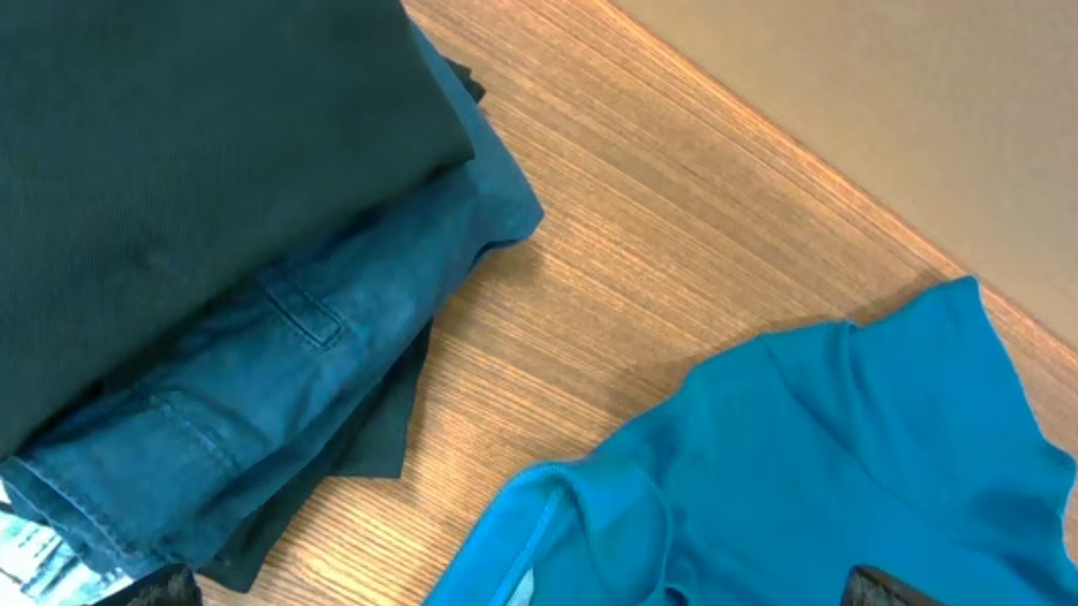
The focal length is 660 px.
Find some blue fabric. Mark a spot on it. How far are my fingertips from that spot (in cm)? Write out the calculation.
Where the fingertips would meet: at (519, 598), depth ≈ 9.5 cm
Blue fabric: at (167, 459), depth ≈ 20.4 cm
Forward = object depth − fingertip depth = 20.4 − 9.5 = 10.9 cm
Right of the fingertips ≈ -11.1 cm
Down from the fingertips ≈ -0.5 cm
Distance = √(forward² + right² + down²) = √(10.9² + (-11.1)² + (-0.5)²) = 15.6 cm
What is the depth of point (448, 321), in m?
0.338
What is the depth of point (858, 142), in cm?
42.7
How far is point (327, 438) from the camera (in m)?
0.259
